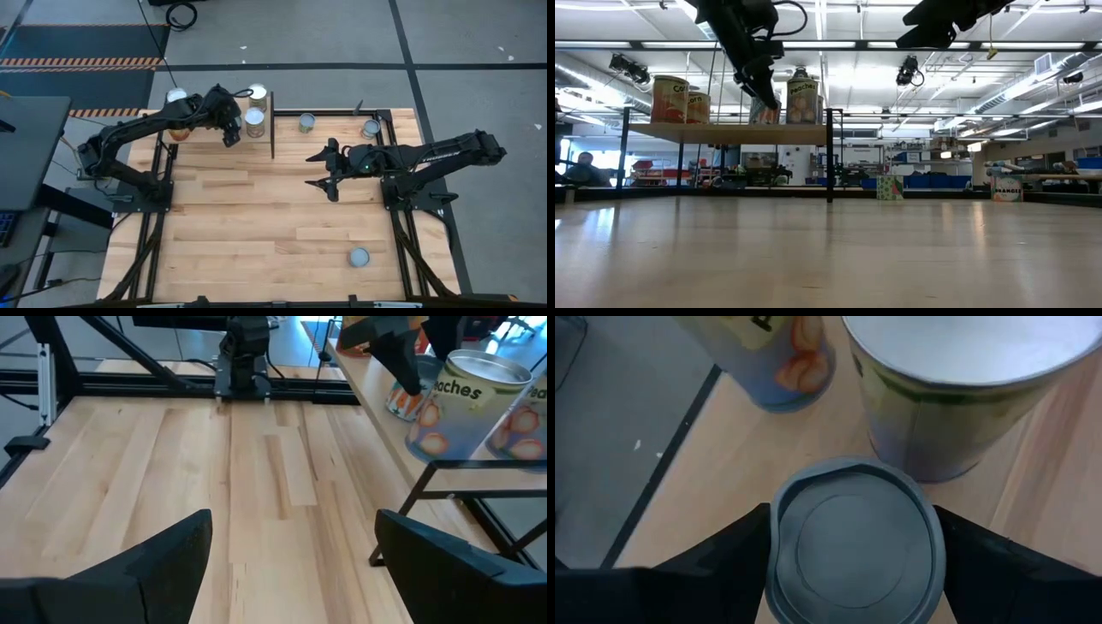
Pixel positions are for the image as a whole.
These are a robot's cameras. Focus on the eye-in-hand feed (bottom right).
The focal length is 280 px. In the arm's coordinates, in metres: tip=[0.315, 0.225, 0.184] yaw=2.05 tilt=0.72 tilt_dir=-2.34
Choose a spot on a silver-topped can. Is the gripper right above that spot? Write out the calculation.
Silver-topped can: at (923, 423)
Going straight down, the gripper lands at: (855, 520)
Error right in the image ≈ 0.027 m
Error up in the image ≈ 0.023 m
Image right, in the arm's axes = (cos(yaw), sin(yaw)) = (cos(2.05), sin(2.05)) = (-0.461, 0.887)
Image up, in the arm's axes = (-sin(yaw), cos(yaw)) = (-0.887, -0.461)
Move = error right × image right + error up × image up = 0.027 × (-0.461, 0.887) + 0.023 × (-0.887, -0.461) = (-0.033, 0.013) m
Target = tip + move = (0.315, 0.225) + (-0.033, 0.013) = (0.282, 0.238) m
Length of the move = √((-0.033)² + 0.013²) = 0.035 m
Lined up (within 0.02 m)? 0.035 ≥ 0.02, so no
